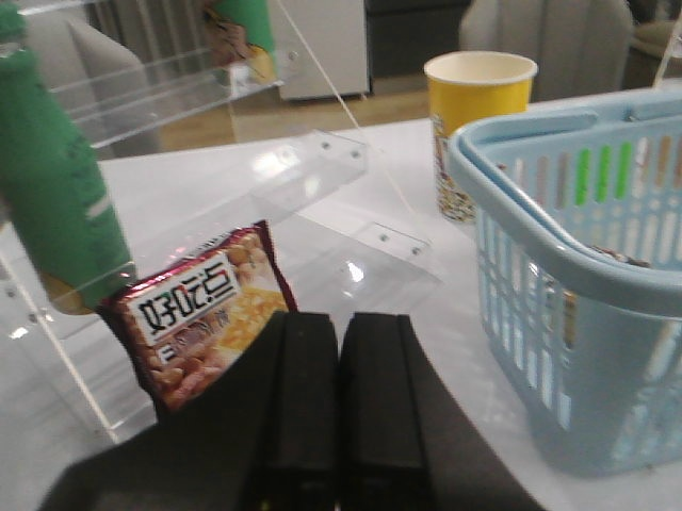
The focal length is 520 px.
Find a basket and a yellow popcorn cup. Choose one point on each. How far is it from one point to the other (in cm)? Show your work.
Basket: pixel (569, 185), depth ≈ 44.9 cm
Yellow popcorn cup: pixel (474, 85), depth ≈ 54.2 cm
Gap across the image ≈ 12.5 cm
Depth gap = 54.2 − 44.9 = 9.3 cm
Straight-line distance = √(gap across the image² + depth gap²) = √(12.5² + 9.3²) = 15.6 cm
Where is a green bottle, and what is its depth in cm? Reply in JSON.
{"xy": [53, 188], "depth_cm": 33.7}
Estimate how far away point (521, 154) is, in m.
0.43
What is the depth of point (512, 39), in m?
1.40
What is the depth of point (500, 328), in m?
0.42
